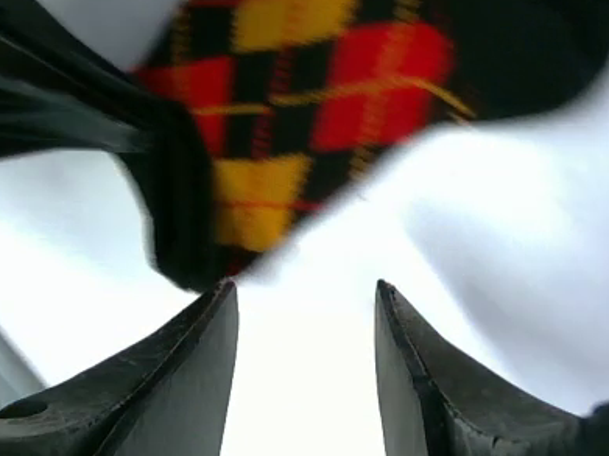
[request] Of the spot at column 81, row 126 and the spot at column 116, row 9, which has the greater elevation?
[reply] spot at column 81, row 126
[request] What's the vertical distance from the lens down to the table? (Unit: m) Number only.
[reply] 0.180
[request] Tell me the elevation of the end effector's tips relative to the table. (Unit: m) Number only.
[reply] 0.062
